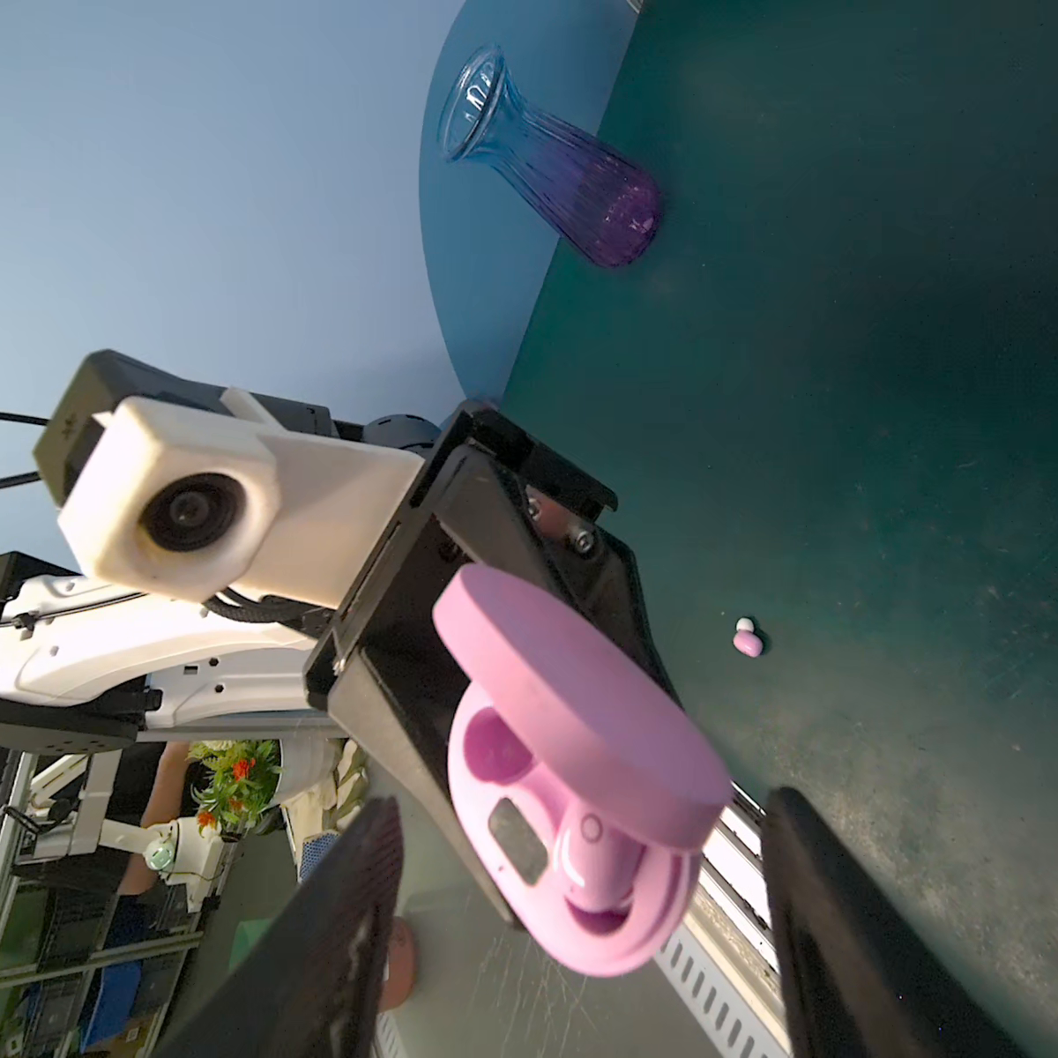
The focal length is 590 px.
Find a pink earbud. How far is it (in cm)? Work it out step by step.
Position in the image: (613, 872)
Edge pixels: (555, 848), (636, 872)
Apparent size = sqrt((636 - 555)^2 + (872 - 848)^2) = 84 px
True size: about 1.4 cm
Depth = focal length * true size / apparent size = 590 * 1.4 / 84 = 9.8 cm
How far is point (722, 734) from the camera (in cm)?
45.0
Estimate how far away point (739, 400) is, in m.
0.504
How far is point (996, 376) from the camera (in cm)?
36.4
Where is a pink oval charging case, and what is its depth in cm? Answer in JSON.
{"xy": [589, 780], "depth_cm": 8.3}
